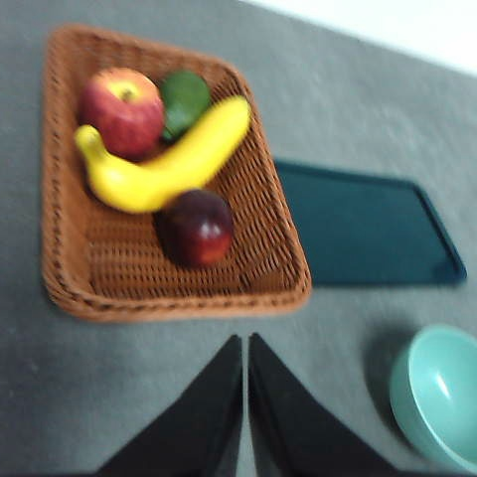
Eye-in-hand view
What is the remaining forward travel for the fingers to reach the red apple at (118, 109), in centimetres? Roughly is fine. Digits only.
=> 27
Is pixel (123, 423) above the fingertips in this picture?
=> no
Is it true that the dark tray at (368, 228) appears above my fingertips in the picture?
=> yes
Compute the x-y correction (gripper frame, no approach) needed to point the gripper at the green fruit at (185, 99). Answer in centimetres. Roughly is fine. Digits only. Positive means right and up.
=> (-6, 5)
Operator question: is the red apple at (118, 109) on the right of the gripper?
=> no
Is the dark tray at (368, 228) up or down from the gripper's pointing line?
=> down
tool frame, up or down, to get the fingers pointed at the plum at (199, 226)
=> down
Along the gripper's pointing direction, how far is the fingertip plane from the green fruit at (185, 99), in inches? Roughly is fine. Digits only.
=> 13
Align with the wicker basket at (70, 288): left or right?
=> left
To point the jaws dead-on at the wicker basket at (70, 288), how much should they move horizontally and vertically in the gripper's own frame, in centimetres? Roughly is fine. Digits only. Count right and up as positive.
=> (-11, -5)
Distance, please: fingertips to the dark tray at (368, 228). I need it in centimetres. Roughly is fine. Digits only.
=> 43
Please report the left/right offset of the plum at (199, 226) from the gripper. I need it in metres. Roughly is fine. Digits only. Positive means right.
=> -0.04
